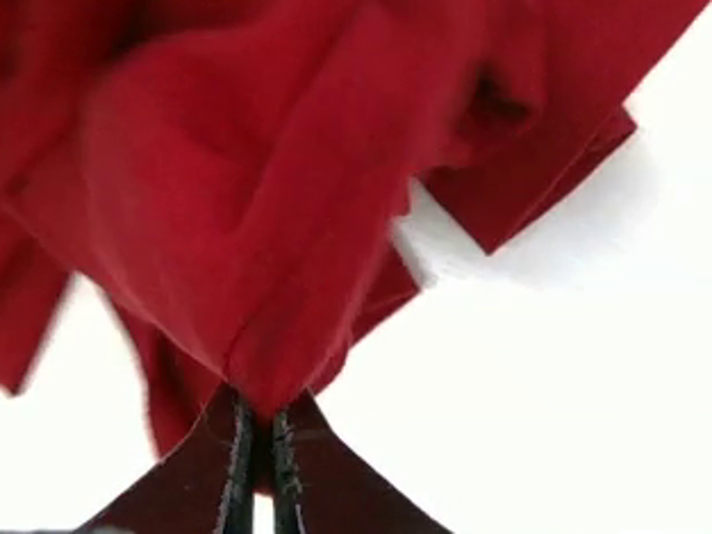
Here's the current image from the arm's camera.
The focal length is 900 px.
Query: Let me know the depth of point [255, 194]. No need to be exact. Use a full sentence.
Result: The distance from the camera to point [255, 194] is 0.15 metres.
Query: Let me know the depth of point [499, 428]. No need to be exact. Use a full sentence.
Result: The distance from the camera to point [499, 428] is 0.27 metres.
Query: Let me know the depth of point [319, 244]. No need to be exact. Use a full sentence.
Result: The distance from the camera to point [319, 244] is 0.15 metres.
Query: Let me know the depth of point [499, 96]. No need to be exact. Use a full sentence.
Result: The distance from the camera to point [499, 96] is 0.23 metres.
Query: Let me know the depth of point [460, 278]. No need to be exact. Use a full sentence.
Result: The distance from the camera to point [460, 278] is 0.27 metres.
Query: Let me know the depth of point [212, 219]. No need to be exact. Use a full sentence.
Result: The distance from the camera to point [212, 219] is 0.15 metres.
